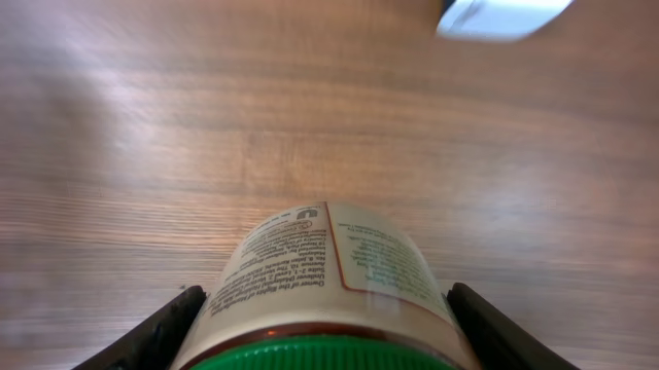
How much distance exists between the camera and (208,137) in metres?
0.274

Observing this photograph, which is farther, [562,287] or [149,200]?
[562,287]

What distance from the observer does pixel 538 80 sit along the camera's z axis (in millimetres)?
308

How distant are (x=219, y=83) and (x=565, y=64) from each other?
31.5 centimetres

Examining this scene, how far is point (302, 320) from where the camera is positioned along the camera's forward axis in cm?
5.7

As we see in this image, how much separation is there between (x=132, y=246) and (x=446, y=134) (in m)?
0.288

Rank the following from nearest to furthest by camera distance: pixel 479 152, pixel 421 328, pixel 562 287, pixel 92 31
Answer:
pixel 421 328 < pixel 92 31 < pixel 479 152 < pixel 562 287

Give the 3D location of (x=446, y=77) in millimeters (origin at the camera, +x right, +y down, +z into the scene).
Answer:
(103, -96, 296)

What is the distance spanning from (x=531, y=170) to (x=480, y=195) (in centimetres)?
5.8

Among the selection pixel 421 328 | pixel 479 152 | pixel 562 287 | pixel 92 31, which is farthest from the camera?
pixel 562 287

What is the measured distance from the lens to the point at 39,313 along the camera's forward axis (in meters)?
0.272

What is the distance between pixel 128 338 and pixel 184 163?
9.06 inches

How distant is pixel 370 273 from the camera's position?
0.220 ft

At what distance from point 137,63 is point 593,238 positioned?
1.487ft

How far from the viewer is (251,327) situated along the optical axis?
5.8 cm

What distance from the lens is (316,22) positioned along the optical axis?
0.903 ft

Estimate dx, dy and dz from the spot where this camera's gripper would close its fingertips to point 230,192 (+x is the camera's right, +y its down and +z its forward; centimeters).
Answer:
(-8.4, -2.8, 18.7)

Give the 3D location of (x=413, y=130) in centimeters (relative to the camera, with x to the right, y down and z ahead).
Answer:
(7.4, -5.0, 29.7)

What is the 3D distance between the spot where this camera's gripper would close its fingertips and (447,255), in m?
0.250

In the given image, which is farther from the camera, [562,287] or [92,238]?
[562,287]

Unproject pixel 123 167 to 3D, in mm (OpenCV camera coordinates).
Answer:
(-168, -15, 268)

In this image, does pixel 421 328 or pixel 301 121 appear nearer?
pixel 421 328

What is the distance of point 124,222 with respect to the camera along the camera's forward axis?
273 mm

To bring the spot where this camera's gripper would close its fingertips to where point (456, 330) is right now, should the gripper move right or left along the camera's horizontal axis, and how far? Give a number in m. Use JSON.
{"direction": "right", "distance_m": 0.029}

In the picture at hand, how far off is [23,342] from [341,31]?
0.369m

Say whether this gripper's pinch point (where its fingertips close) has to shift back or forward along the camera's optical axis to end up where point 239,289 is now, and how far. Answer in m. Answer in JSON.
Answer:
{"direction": "back", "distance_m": 0.025}

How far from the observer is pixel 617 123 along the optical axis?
1.067 feet
